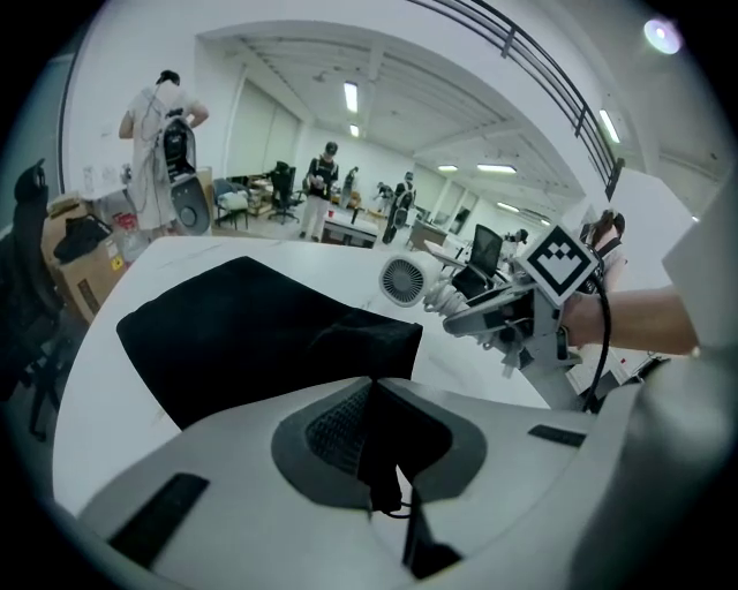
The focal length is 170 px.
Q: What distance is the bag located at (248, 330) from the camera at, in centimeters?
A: 15.6 centimeters
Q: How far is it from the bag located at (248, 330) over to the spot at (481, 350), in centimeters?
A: 39.4 centimeters
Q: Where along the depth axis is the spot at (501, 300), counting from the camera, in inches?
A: 6.8 inches
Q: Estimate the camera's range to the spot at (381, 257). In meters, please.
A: 0.513 meters
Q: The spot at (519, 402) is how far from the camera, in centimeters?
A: 22.7 centimeters
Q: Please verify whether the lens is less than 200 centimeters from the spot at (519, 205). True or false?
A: false
